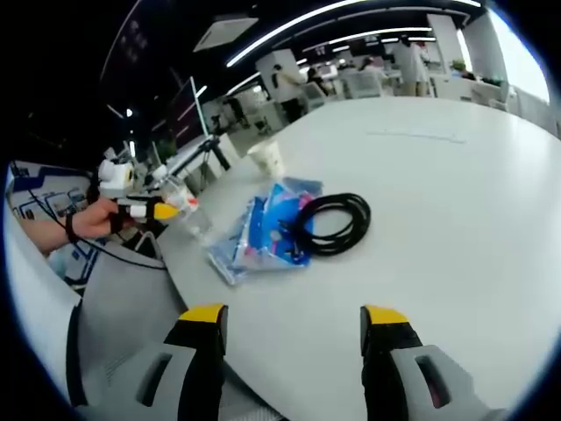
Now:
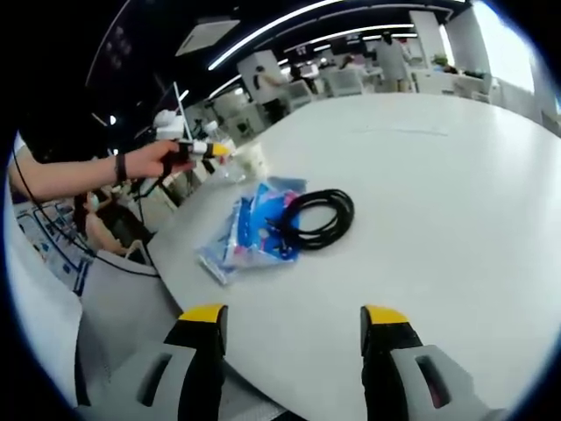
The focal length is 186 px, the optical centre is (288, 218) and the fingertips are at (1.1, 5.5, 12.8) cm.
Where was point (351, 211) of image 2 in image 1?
[367, 218]
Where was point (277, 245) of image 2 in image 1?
[289, 248]
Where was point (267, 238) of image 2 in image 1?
[279, 240]
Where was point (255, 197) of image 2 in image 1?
[269, 198]
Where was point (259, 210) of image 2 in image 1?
[273, 211]
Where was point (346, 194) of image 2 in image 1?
[363, 199]
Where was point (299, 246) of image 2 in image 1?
[312, 251]
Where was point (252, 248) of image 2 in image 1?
[262, 251]
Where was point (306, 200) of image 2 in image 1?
[321, 203]
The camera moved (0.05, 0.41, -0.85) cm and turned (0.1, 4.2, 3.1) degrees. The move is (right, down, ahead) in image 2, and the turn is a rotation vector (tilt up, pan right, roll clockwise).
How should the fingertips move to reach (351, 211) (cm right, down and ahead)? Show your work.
Match in image 1: (367, 218)
Lens distortion: small
Corrected for the turn = (367, 218) rotated by (-0.1, -4.2, -3.1) degrees = (351, 215)
Parallax in y = 215 − 211 = 4 px, too small to triangulate
Depth ≈ 24.2 cm
Right of the camera ≈ 8.5 cm
Down from the camera ≈ -0.9 cm
From the fingertips = (right, down, depth) − fingertips = (8.5, -0.9, 24.2) − (1.1, 5.5, 12.8) = (7.4, -6.4, 11.4) cm
Between the fingers? no
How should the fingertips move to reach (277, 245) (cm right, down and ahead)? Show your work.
Match in image 1: (289, 248)
Lens distortion: small
Corrected for the turn = (289, 248) rotated by (-0.1, -4.2, -3.1) degrees = (277, 249)
Parallax in y = 249 − 245 = 4 px, too small to triangulate
Depth ≈ 23.7 cm
Right of the camera = (x − centre x) × depth / focal length = (277 − 288) × 23.7 / 186 = -1.4 cm
Down from the camera = (y − centre y) × depth / focal length = (245 − 218) × 23.7 / 186 = 3.4 cm
From the fingertips = (right, down, depth) − fingertips = (-1.4, 3.4, 23.7) − (1.1, 5.5, 12.8) = (-2.5, -2.1, 10.9) cm
Between the fingers? no
